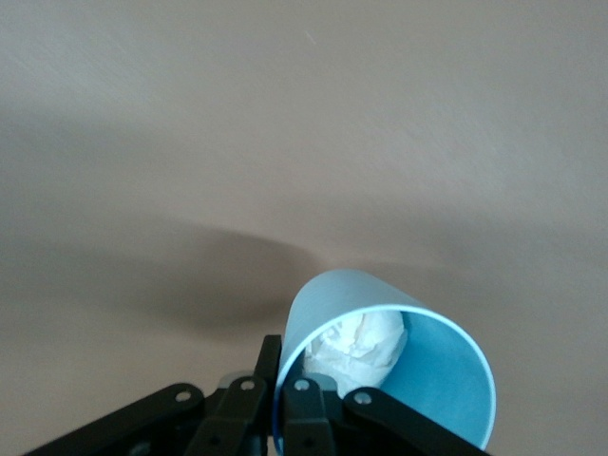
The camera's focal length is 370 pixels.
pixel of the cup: 438,398
